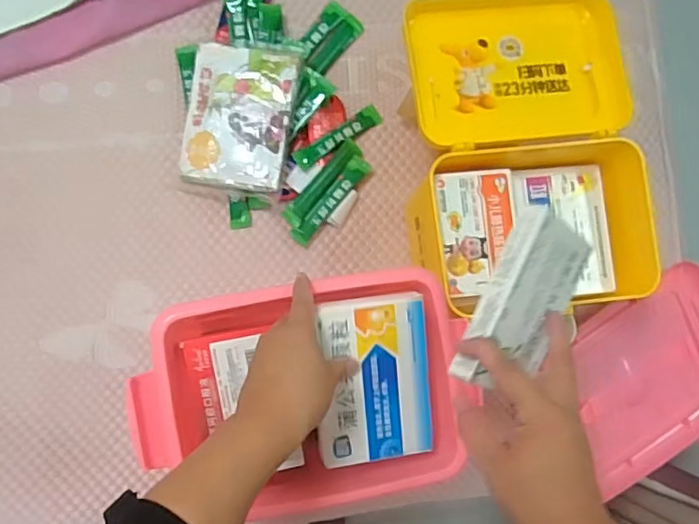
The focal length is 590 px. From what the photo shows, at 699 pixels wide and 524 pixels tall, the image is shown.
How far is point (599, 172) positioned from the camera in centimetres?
65.8

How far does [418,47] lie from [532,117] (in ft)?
0.453

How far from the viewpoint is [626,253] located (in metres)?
0.633

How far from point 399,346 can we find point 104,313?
1.142 ft

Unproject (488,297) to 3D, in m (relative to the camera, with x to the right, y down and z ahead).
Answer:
(0.097, 0.027, 0.421)

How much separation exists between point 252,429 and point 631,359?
0.527m

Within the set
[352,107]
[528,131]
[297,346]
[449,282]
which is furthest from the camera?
[352,107]

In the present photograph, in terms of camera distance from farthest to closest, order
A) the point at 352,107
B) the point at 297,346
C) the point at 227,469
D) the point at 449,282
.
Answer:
the point at 352,107, the point at 449,282, the point at 297,346, the point at 227,469

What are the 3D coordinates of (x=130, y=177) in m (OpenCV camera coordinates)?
(-0.248, -0.093, 0.665)

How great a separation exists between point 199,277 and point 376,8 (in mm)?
380

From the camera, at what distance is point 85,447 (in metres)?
0.603

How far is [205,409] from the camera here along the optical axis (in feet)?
1.626

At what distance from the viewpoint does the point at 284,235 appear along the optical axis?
0.679 meters

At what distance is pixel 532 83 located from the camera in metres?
0.655

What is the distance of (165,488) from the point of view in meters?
0.326

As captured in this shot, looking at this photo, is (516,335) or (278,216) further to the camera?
(278,216)

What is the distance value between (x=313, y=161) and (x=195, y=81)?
0.156 m

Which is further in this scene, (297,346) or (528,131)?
(528,131)

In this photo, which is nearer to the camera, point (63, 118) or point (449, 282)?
point (449, 282)

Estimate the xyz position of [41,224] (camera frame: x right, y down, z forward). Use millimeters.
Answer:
(-342, -39, 641)

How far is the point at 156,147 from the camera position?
0.676 metres

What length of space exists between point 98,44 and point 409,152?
1.211 feet

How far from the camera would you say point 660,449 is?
70.1cm
